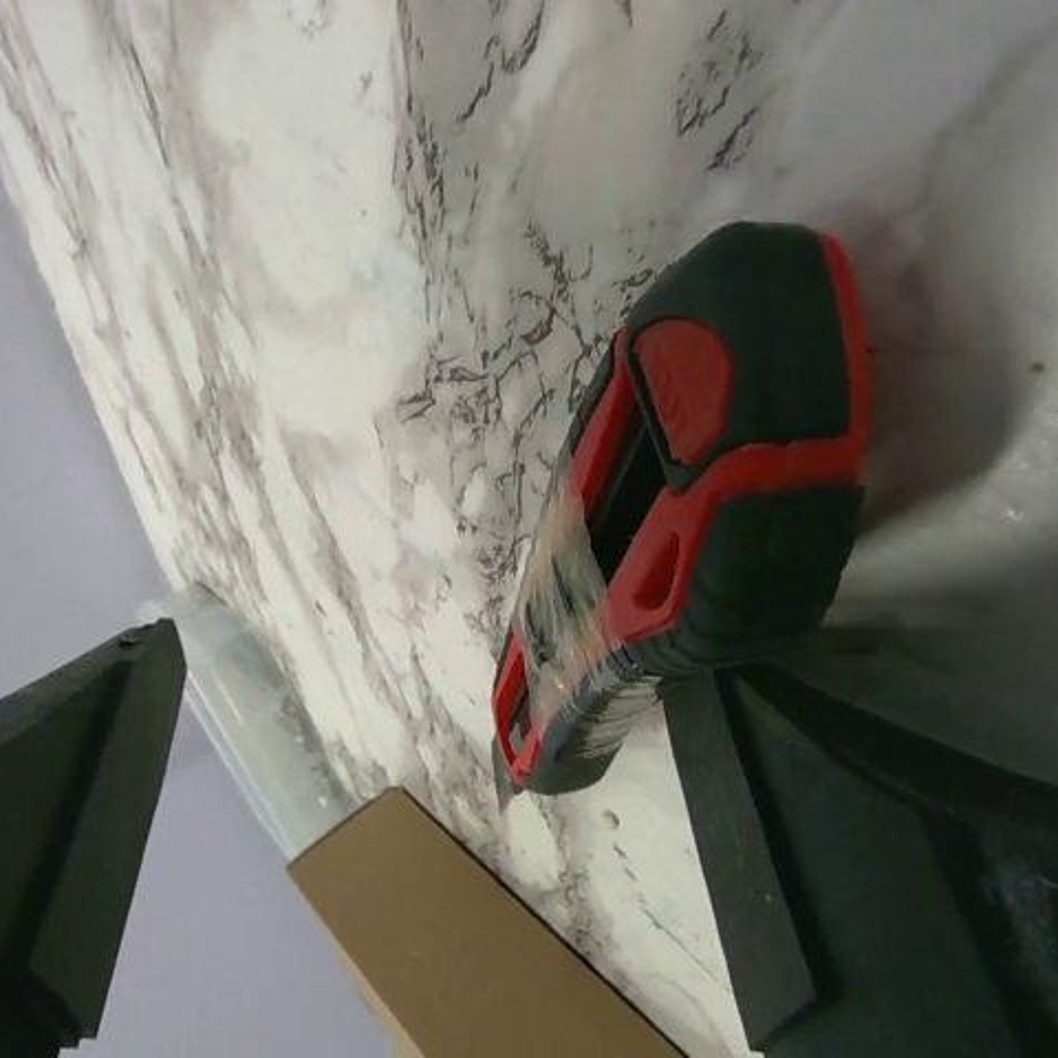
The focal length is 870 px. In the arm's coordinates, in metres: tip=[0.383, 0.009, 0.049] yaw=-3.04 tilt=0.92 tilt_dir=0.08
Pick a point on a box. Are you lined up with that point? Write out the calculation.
Box: pixel (463, 975)
Spot straight below the gripper: (584, 546)
Error right in the picture ≈ 0.001 m
Error up in the picture ≈ -0.217 m
Picture right, in the arm's axes = (cos(yaw), sin(yaw)) = (cos(-3.04), sin(-3.04)) = (-0.995, -0.101)
Picture up, in the arm's axes = (-sin(yaw), cos(yaw)) = (0.101, -0.995)
Move = error right × picture right + error up × picture up = 0.001 × (-0.995, -0.101) + (-0.217) × (0.101, -0.995) = (-0.023, 0.216) m
Target = tip + move = (0.383, 0.009) + (-0.023, 0.216) = (0.360, 0.225) m
Length of the move = √((-0.023)² + 0.216²) = 0.217 m
Lined up (within 0.02 m)? 0.217 ≥ 0.02, so no
